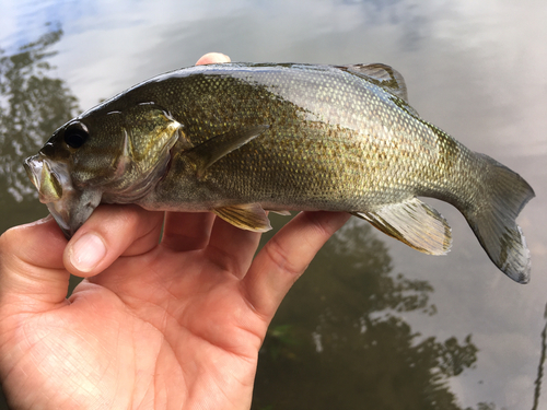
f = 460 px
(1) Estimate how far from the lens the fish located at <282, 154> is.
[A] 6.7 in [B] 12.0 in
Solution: [A] 6.7 in
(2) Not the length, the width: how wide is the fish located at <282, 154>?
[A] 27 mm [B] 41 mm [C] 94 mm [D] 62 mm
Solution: [D] 62 mm
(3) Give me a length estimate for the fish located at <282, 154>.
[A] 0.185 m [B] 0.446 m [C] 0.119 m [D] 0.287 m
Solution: [A] 0.185 m
